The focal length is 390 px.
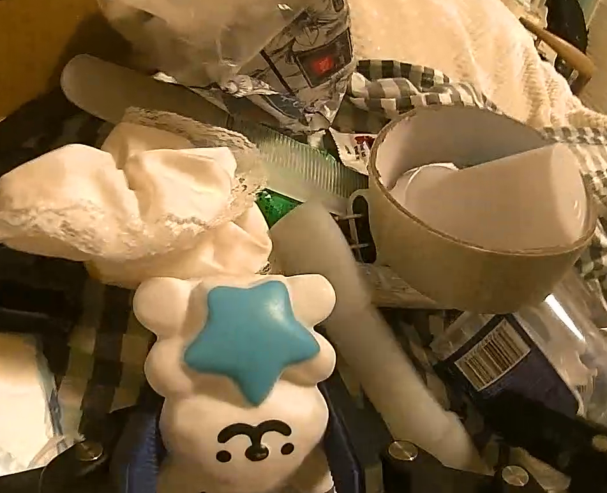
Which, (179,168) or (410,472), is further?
(179,168)

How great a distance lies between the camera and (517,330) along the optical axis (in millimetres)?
115

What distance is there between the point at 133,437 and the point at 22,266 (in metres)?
0.06

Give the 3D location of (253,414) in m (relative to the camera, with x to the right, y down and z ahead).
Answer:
(-0.010, 0.037, 0.080)

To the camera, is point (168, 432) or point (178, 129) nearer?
point (168, 432)

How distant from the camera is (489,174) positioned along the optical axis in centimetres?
10.6

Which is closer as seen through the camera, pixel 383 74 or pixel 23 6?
pixel 23 6

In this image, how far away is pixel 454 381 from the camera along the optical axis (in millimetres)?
133

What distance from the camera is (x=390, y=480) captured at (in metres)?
0.07

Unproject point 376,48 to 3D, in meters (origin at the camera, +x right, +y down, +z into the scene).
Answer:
(0.065, -0.163, 0.291)

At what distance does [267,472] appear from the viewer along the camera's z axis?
0.08 meters

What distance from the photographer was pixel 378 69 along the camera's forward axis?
233 mm

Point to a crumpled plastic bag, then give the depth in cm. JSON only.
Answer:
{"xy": [246, 27], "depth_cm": 10.0}

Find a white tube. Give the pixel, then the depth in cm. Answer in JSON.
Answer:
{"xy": [361, 326], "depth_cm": 12.9}

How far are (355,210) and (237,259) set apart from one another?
0.07 m

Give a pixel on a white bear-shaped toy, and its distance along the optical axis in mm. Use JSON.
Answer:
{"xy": [240, 403], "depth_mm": 80}

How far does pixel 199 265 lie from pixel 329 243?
54mm

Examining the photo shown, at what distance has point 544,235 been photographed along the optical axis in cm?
9.5

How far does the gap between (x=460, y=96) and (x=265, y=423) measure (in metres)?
0.22

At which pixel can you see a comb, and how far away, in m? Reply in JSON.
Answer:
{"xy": [297, 161], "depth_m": 0.162}

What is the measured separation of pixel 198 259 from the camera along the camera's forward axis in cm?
9.5
